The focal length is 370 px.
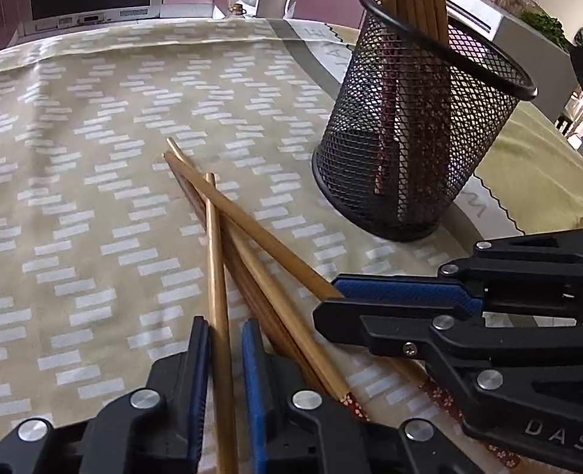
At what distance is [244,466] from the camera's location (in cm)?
10.2

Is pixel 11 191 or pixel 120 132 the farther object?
pixel 120 132

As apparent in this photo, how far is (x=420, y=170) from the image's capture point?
151 millimetres

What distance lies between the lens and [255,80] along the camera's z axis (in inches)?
9.46

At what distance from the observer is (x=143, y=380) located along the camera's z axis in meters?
0.11

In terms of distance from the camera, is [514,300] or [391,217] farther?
[391,217]

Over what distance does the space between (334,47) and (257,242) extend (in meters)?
0.23

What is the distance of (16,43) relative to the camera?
146.3cm

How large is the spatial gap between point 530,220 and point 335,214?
17.2 centimetres

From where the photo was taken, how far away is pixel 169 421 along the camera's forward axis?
70 millimetres

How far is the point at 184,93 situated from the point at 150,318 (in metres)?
0.15

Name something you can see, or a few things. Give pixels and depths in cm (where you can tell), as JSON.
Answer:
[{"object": "wooden chopstick", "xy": [219, 268], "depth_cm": 13.7}, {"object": "black mesh holder", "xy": [418, 131]}, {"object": "beige patterned cloth", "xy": [55, 185], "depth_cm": 14.4}]

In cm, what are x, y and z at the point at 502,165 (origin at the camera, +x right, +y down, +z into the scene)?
(18.4, -5.9, 27.2)

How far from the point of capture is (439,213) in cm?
17.9

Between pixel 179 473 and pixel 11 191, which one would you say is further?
pixel 11 191

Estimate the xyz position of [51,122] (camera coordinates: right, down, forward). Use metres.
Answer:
(-0.130, -0.065, 0.164)

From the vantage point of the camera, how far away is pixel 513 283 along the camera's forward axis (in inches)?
4.75

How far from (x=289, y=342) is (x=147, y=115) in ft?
0.49
